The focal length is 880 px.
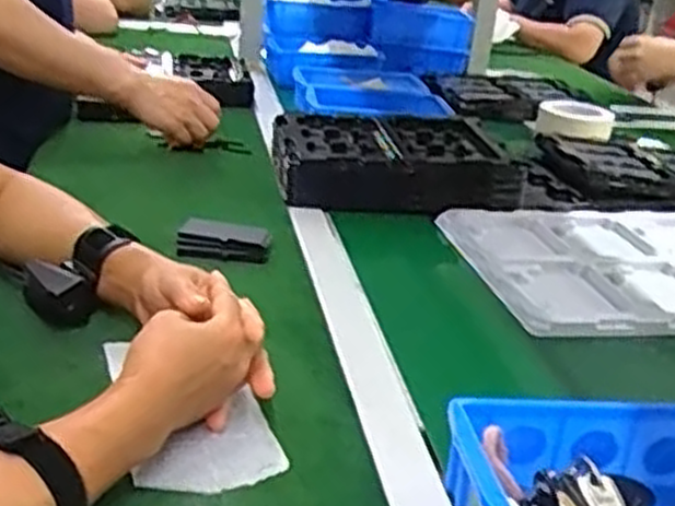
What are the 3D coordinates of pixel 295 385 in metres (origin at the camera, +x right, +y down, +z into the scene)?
(-0.031, 0.098, 0.640)

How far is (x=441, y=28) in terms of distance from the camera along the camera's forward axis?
5.995 feet

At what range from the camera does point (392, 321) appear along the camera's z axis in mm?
1308

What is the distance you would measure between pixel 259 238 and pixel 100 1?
1282mm

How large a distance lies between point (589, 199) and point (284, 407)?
657 millimetres

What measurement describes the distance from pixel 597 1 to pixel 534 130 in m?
1.091

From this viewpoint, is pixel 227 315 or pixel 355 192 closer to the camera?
pixel 227 315

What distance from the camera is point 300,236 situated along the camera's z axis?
94.5 cm

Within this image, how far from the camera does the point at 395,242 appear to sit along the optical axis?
4.159 ft

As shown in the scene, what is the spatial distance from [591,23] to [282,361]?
5.937 ft

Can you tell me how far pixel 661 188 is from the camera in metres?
1.182

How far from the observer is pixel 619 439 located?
56.3 cm

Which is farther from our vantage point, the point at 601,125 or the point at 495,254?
the point at 601,125

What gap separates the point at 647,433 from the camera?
1.851 feet

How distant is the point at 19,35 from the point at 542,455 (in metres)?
0.791

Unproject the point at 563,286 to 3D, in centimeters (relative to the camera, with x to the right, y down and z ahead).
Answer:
(22.0, 3.4, 87.4)

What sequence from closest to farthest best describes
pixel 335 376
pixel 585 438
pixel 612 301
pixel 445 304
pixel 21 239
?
pixel 585 438 < pixel 335 376 < pixel 21 239 < pixel 612 301 < pixel 445 304

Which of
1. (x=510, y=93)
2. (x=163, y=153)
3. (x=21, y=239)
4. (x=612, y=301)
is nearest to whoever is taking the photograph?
(x=21, y=239)

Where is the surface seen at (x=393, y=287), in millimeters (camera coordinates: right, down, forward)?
(81, 53, 1291)

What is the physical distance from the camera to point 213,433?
58.0 cm

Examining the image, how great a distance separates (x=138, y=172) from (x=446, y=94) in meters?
0.692

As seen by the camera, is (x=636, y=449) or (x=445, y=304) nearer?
(x=636, y=449)

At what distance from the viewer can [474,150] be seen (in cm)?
108.9
